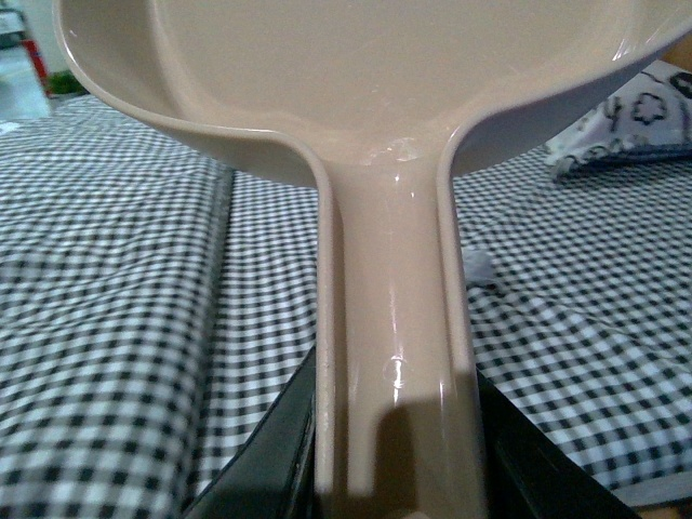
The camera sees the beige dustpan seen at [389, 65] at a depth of seventeen centimetres.
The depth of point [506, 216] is seventy-five centimetres.
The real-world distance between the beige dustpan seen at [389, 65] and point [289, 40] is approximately five centimetres.
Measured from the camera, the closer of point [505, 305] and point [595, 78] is point [595, 78].
